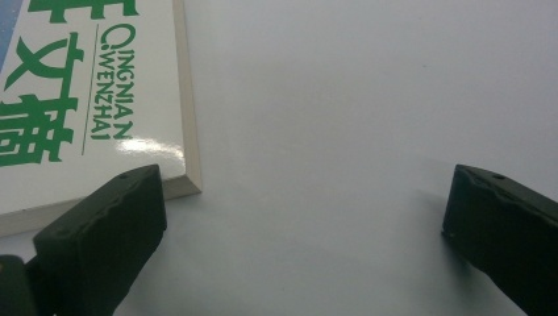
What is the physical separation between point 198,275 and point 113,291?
1.35 inches

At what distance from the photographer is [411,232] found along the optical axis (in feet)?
0.319

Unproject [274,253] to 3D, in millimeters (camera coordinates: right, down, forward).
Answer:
(-1, 32, 96)

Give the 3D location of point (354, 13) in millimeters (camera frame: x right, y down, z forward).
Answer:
(40, -75, 147)

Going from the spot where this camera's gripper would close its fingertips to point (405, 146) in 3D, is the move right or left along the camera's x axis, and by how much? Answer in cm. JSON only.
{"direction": "right", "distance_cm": 4.1}

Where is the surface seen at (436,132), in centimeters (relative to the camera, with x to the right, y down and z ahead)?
(6.4, -1.1, 11.4)

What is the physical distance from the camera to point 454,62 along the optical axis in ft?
0.426

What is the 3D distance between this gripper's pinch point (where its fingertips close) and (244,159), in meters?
0.023

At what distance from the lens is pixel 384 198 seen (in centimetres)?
10.3

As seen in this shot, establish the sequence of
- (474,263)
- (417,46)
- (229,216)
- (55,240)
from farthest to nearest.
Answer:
1. (417,46)
2. (229,216)
3. (474,263)
4. (55,240)

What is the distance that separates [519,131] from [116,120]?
15.5 cm

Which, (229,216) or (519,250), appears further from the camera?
(229,216)

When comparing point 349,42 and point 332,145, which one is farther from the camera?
point 349,42

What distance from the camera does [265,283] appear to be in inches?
3.63

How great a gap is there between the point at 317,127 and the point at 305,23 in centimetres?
6.3

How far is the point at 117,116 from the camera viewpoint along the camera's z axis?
4.10 inches

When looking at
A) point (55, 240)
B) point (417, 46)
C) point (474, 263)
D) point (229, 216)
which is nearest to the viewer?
point (55, 240)

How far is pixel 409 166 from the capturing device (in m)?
0.108

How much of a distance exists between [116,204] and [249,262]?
48 millimetres

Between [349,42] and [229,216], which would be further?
[349,42]

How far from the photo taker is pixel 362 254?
0.311 feet

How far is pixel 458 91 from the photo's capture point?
0.122 metres

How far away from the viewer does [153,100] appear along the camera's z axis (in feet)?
0.349

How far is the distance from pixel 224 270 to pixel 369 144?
71 millimetres

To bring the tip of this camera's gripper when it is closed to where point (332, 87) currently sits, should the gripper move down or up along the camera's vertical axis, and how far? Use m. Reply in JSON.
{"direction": "up", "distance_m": 0.040}

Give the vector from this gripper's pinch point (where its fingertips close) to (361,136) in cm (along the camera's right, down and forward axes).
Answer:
(2.5, -1.7, 0.3)

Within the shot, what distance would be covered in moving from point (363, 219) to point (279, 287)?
0.037m
